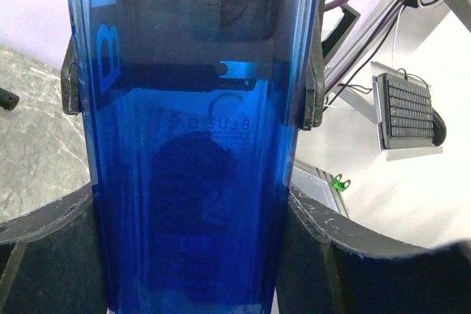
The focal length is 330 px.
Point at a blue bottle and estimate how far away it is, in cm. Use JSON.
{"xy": [192, 20], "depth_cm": 8.3}
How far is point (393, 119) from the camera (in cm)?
62.7
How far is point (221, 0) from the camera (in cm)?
8.1
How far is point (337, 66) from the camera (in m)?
0.735
